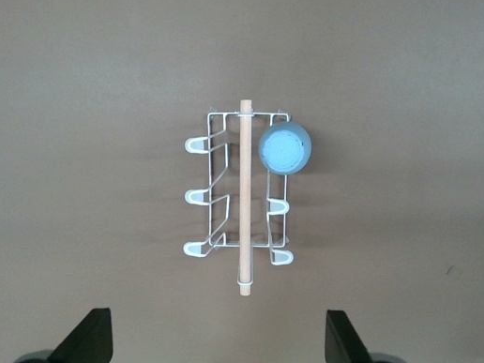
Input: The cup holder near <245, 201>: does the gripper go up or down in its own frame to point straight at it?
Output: up
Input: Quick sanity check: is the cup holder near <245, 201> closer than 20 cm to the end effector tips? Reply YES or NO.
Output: NO
